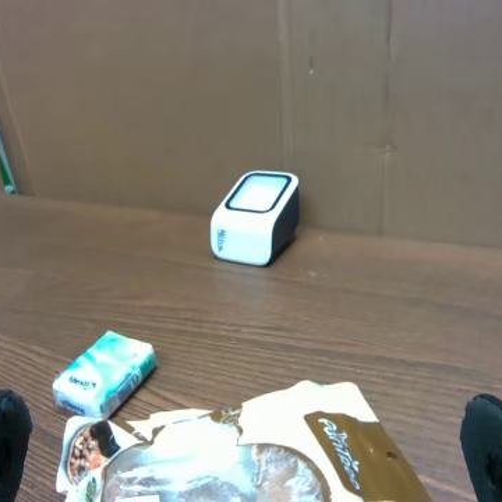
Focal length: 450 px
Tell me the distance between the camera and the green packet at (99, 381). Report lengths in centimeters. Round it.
The distance between the lens and the green packet at (99, 381) is 35 cm.

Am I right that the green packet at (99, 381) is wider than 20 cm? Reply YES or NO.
NO

